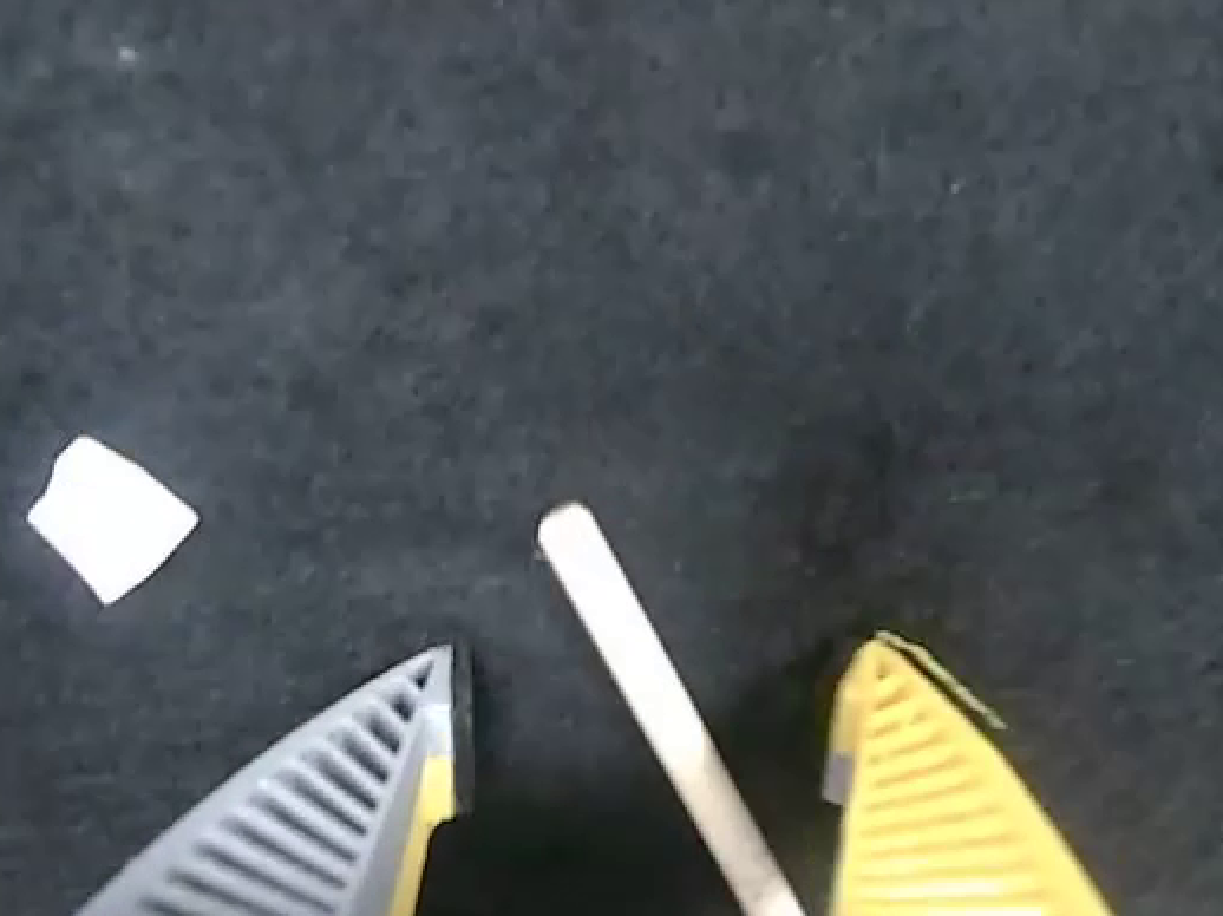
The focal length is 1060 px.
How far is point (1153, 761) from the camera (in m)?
0.126
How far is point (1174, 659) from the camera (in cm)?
12.3
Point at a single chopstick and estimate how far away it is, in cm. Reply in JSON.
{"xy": [674, 740], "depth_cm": 12.1}
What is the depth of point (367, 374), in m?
0.108
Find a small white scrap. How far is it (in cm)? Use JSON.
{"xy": [114, 522], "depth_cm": 11.1}
